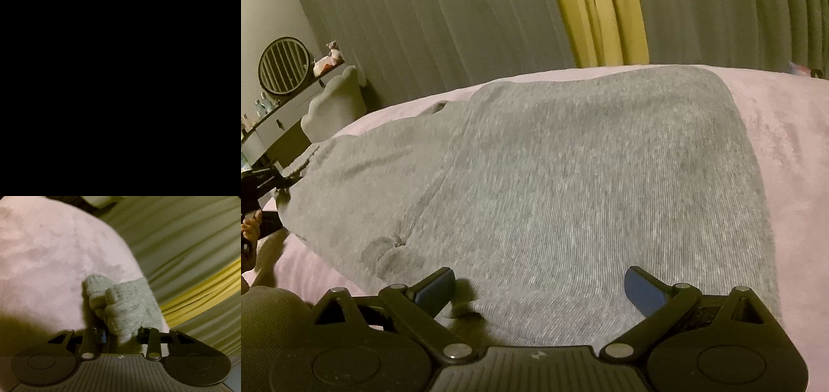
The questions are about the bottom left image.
Could you tell me how far apart the point at x=46, y=312 and the pink cover seen at x=45, y=263 really are? Somewhere around 6.7 cm.
Could you tell me how far apart the point at x=117, y=304 and the pants seen at x=120, y=304 really are? Somewhere around 0.4 cm.
Could you tell me how far apart the point at x=178, y=347 and the point at x=205, y=234 really are? Somewhere around 118.2 cm.
Could you tell me how far apart the point at x=144, y=264 and the point at x=58, y=300 really are? Somewhere around 105.4 cm.
camera to the pink cover seen at x=45, y=263 distance pls 12.2 cm.
Could you estimate how far the point at x=144, y=264 is from the camera? It's about 107.1 cm away.
Compute the depth of the pants seen at x=120, y=304 in camera coordinates. Roughly 11.1 cm from the viewpoint.
